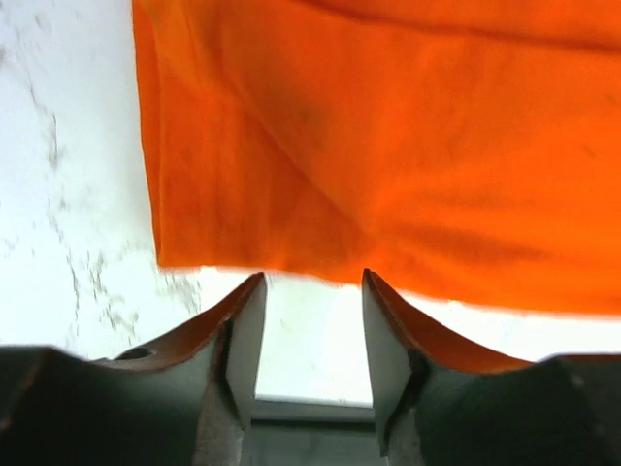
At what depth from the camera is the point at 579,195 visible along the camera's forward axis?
15.1 centimetres

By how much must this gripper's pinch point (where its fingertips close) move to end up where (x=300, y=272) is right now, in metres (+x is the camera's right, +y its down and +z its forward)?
(-0.005, -0.002, 0.021)

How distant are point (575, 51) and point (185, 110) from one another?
130 mm

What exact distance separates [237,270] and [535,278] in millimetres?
136

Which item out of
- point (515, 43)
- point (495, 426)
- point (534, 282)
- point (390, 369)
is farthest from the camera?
point (534, 282)

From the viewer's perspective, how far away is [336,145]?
0.135m

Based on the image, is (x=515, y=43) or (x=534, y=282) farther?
(x=534, y=282)

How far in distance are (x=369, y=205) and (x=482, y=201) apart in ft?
0.151

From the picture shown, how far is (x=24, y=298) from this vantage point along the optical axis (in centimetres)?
17.8

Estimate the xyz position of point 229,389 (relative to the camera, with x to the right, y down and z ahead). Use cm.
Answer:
(-2.1, 3.7, 9.0)

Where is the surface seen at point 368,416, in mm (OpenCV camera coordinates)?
(34, 118, 245)

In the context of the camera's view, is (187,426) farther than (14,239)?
No

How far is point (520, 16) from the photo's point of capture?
0.381ft

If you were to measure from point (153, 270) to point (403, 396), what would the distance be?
0.424ft

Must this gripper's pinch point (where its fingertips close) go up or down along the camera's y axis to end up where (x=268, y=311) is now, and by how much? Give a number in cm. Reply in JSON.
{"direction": "down", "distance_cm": 1.9}

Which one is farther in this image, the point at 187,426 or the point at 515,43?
the point at 515,43

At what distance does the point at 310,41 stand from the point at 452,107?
5.3cm

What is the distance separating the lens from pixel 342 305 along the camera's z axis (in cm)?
18.7

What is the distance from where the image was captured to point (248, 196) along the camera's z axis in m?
0.149

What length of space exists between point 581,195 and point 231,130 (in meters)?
0.140

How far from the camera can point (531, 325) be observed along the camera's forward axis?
199 mm

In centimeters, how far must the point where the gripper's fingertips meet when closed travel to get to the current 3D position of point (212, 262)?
4.3

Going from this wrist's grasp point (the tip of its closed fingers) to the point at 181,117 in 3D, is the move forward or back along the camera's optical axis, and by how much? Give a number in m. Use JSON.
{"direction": "back", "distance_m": 0.019}

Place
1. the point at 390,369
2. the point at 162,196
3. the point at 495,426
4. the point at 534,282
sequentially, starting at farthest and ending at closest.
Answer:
the point at 534,282, the point at 162,196, the point at 390,369, the point at 495,426

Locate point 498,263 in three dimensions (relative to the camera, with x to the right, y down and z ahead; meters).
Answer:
(0.080, 0.013, 0.166)

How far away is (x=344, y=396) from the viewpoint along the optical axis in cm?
23.1

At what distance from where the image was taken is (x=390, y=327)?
94mm
